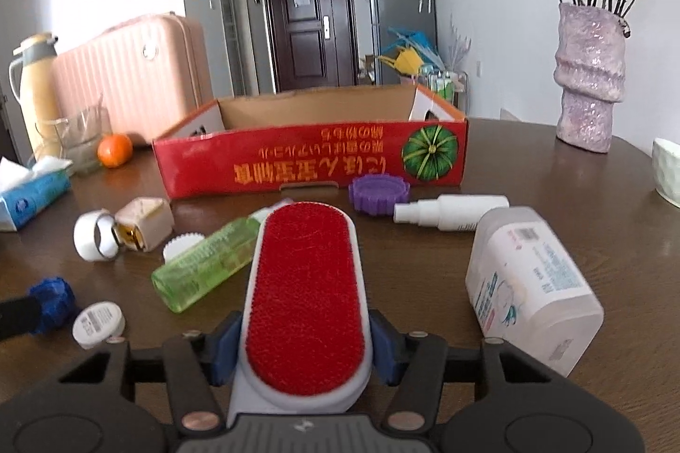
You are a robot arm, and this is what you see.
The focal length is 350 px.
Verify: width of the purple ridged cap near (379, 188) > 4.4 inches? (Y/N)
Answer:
N.
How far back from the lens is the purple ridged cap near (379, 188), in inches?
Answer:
~11.8 inches.
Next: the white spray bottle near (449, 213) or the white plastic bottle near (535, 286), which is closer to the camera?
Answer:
The white plastic bottle.
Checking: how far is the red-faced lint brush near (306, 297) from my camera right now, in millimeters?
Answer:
~135 millimeters.
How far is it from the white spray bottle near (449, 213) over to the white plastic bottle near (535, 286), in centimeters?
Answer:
~14.0 centimeters.
